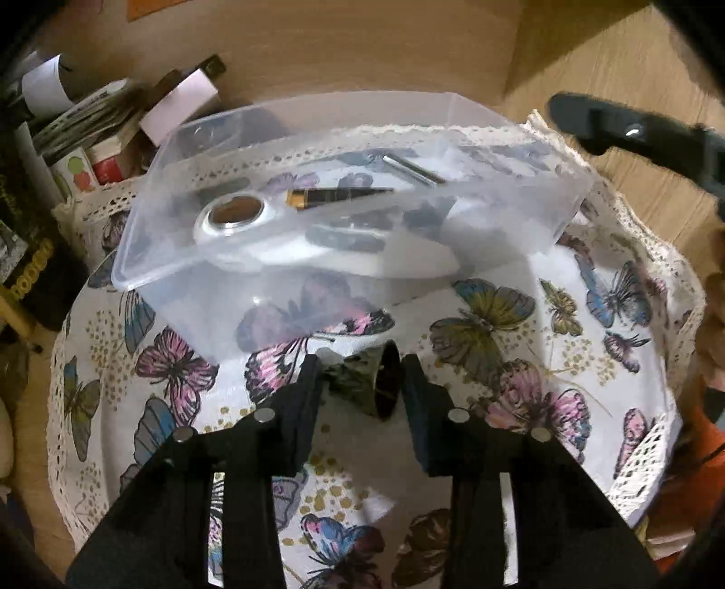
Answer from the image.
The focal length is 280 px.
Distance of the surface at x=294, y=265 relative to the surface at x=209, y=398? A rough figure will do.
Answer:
77 mm.
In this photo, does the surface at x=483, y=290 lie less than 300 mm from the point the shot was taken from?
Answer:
Yes.
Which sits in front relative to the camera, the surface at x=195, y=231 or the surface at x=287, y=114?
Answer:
The surface at x=195, y=231.
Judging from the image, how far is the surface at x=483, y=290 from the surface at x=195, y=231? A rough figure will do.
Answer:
168 mm.
